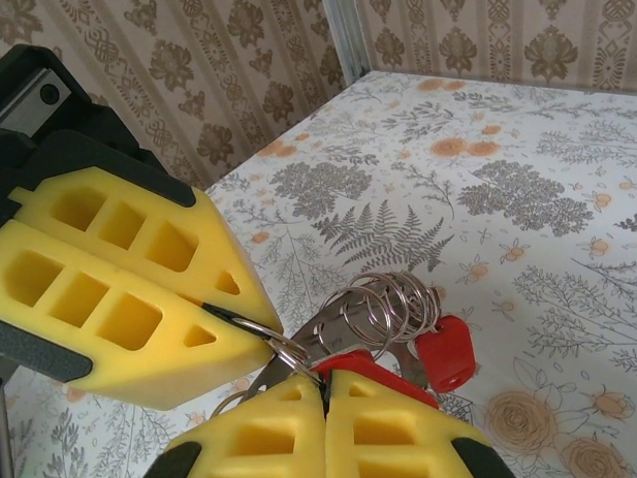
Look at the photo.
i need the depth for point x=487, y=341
11.7 in
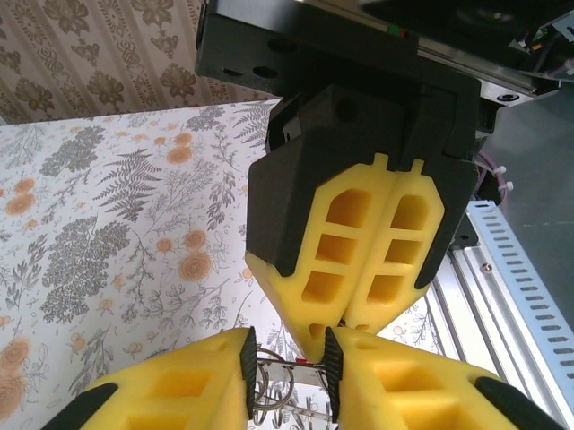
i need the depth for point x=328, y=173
3.3 in
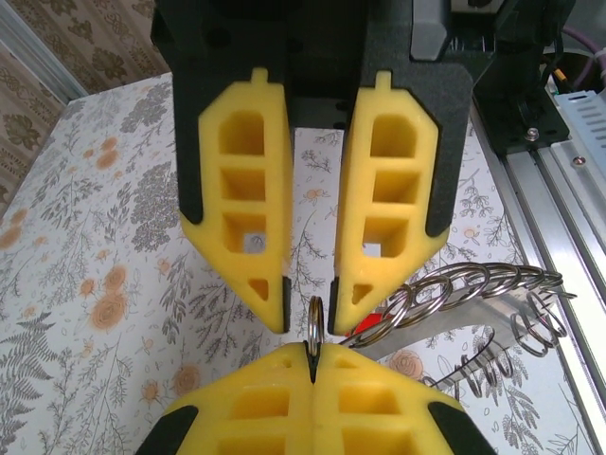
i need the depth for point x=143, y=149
22.7 in
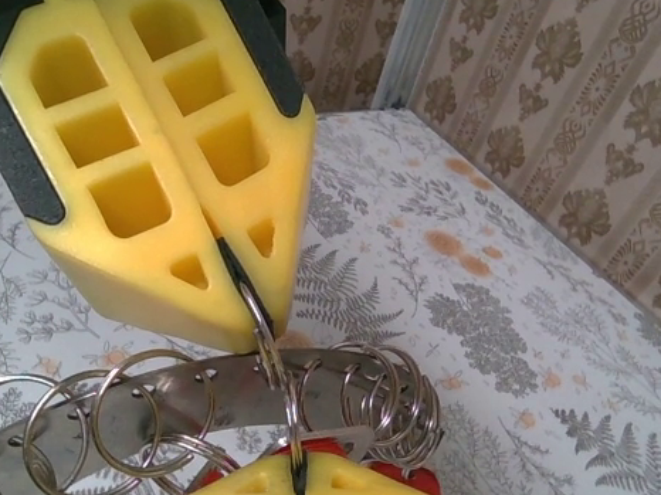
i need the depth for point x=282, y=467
3.3 in
